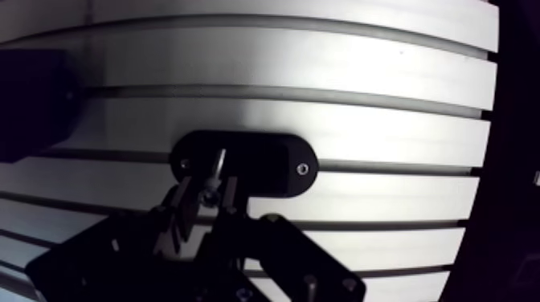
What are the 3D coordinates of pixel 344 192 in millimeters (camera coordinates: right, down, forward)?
(59, 25, 228)

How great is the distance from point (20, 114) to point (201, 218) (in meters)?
0.161

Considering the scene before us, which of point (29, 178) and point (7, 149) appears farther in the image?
point (29, 178)

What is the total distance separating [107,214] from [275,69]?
0.185 m

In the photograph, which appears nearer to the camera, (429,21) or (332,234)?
(429,21)

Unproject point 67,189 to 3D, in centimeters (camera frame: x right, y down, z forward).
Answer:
(-17.7, 2.7, 23.2)

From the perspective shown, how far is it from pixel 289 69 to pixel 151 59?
9.8 centimetres

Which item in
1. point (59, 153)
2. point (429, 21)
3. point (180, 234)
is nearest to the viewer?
point (180, 234)

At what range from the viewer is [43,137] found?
0.184 metres

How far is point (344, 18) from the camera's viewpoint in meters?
0.191

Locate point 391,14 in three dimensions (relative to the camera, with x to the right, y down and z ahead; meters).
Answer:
(0.089, -0.103, 0.189)

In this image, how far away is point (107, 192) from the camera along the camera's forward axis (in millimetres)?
231

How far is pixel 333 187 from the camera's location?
0.227 m

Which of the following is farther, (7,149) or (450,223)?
(450,223)

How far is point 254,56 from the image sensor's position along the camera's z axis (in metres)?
0.200

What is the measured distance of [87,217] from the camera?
24.1 cm

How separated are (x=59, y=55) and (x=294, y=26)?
18.2 centimetres

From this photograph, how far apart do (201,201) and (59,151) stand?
0.160 m

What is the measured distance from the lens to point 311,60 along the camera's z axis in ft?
0.658

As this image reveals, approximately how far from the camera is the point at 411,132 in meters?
0.214

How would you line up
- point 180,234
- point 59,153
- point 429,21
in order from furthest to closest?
1. point 59,153
2. point 429,21
3. point 180,234

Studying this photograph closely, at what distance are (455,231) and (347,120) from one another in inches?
5.96

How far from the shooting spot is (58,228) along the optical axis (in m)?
0.244
